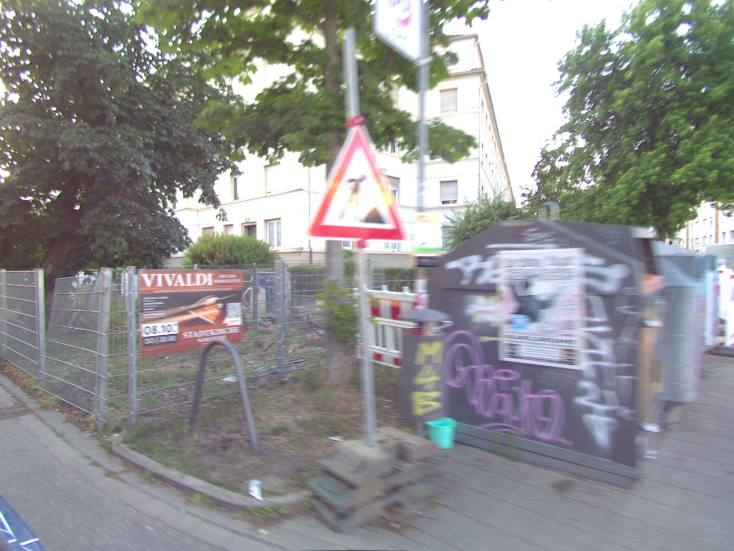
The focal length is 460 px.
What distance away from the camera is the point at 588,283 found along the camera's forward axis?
3.15m

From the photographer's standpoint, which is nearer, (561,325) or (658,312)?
(658,312)

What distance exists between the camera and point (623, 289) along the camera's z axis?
301 cm

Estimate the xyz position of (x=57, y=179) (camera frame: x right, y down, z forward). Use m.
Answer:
(-6.03, -1.81, 8.74)

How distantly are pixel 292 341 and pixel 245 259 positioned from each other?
38.5 feet

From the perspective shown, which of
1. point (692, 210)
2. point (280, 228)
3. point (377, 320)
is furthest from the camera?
point (280, 228)

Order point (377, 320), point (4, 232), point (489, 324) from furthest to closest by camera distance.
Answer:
1. point (4, 232)
2. point (377, 320)
3. point (489, 324)

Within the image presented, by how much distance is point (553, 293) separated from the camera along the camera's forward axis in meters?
3.27

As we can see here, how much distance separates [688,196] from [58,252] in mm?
18056

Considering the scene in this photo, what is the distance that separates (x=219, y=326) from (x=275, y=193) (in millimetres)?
21104

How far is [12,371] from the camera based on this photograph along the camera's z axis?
270 inches

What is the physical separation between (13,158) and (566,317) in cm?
1064

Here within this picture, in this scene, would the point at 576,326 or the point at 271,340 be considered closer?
the point at 576,326

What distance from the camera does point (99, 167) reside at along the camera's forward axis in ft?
26.2

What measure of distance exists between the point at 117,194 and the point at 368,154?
7013 millimetres

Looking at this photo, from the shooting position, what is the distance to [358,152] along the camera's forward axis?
289 cm

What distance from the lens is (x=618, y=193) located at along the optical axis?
16.6 m

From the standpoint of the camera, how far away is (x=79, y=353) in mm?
7579

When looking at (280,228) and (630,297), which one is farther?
(280,228)

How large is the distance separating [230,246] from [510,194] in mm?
66560

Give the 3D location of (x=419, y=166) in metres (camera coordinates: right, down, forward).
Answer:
(0.38, -0.77, 3.36)

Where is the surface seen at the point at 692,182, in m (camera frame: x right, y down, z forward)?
(10.06, -2.81, 14.44)

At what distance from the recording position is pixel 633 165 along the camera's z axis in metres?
16.7
